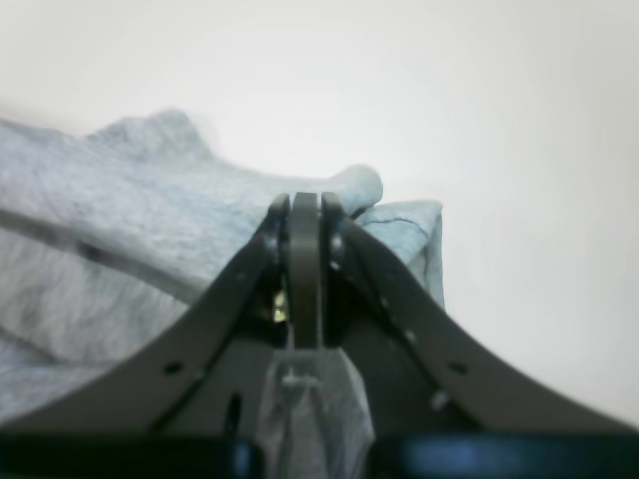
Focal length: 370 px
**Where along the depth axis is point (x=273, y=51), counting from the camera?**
About 25.3 centimeters from the camera.

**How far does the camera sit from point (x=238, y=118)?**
I'd say 24.4 centimeters.

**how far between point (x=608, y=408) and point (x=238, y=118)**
It comes to 28.8 centimeters.

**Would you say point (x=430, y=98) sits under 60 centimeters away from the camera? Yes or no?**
yes

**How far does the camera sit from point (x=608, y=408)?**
Close to 20.3 centimeters.

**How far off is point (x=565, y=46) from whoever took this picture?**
Close to 25.0 centimeters.

